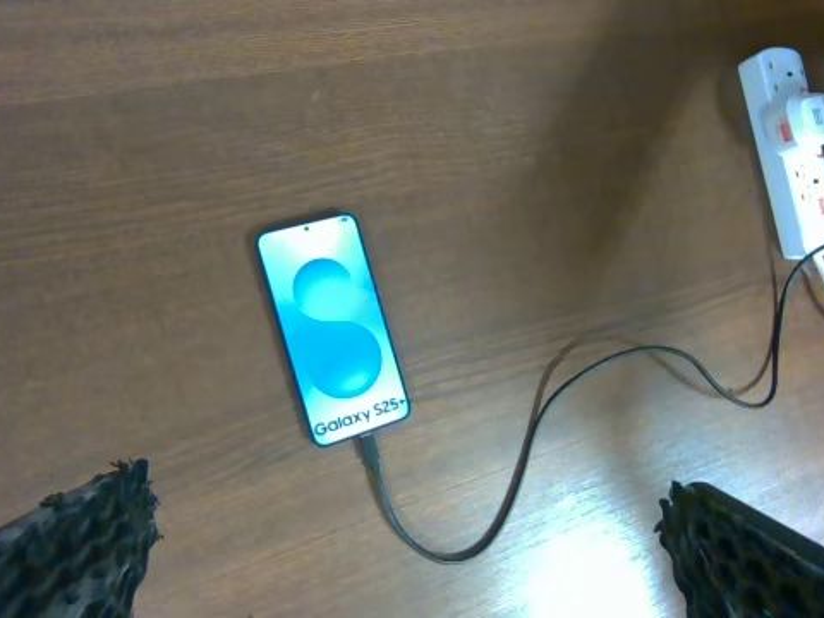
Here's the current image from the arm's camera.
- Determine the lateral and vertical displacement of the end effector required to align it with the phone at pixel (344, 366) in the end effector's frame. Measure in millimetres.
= left: 54 / down: 142
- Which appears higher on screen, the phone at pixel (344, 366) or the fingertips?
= the phone at pixel (344, 366)
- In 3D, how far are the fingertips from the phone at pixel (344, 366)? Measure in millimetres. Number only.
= 312
